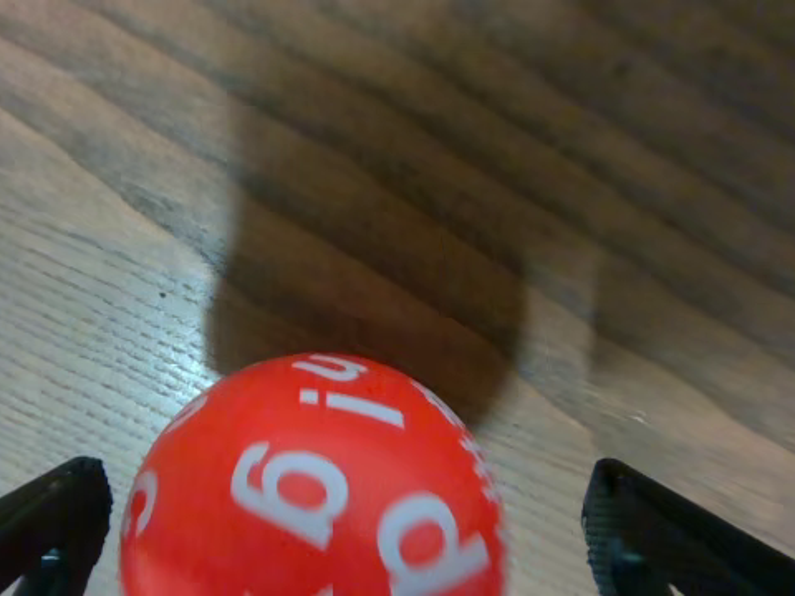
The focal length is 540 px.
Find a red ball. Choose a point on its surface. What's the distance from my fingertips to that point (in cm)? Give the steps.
Where the fingertips would meet: at (331, 489), depth: about 9.5 cm
Red ball: at (317, 487), depth: about 7.0 cm
Ahead = object depth - fingertip depth = 7.0 - 9.5 = -2.5 cm
Right of the fingertips: about -0.2 cm
Down from the fingertips: about -0.9 cm
Total distance = sqrt(ahead^2 + right^2 + down^2) = sqrt((-2.5)^2 + (-0.2)^2 + (-0.9)^2) = 2.7 cm
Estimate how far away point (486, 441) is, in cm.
12.3
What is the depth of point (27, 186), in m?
0.118
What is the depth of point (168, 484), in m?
0.076
